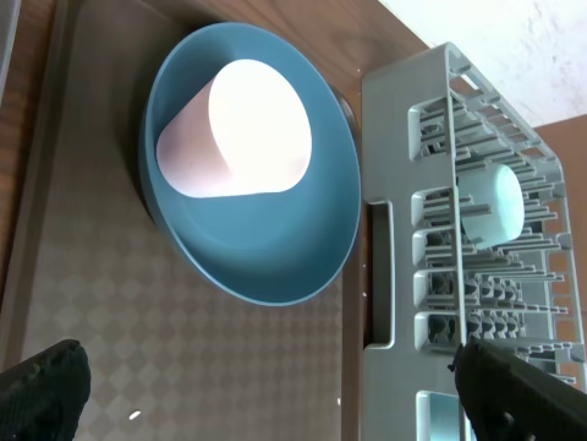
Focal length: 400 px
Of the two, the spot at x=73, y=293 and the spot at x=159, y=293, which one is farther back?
the spot at x=159, y=293
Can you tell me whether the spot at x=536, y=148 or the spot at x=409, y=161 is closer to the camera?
the spot at x=409, y=161
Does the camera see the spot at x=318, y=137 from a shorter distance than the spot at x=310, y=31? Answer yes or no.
yes
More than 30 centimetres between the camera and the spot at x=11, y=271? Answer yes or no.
no
